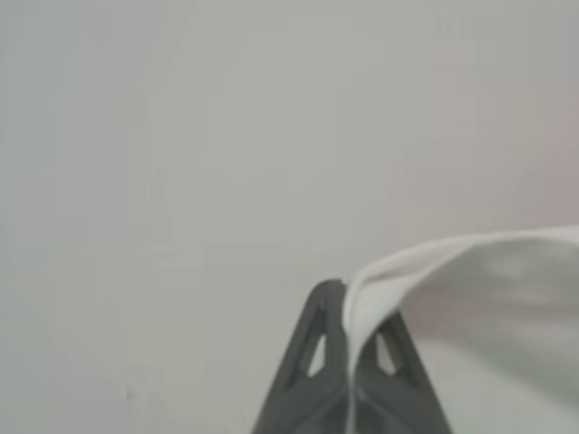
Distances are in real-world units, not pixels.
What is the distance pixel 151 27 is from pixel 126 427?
213 millimetres

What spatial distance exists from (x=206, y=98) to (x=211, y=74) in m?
0.014

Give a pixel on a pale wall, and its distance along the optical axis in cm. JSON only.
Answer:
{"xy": [68, 83], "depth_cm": 31.8}

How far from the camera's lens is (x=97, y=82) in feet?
1.038

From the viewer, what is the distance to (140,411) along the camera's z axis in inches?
12.83

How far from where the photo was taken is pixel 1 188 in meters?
0.315

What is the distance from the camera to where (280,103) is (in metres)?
0.306

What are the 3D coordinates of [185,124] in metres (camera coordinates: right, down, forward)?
(-0.052, -0.047, 0.306)

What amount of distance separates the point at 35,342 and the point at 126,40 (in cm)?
16.3

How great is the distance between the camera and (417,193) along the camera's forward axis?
308mm

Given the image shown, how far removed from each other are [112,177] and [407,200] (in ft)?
0.491

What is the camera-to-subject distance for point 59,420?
0.326m

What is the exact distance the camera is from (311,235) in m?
0.305

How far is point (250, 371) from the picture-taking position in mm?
321

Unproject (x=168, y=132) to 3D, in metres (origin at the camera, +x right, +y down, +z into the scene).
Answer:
(-0.061, -0.043, 0.307)
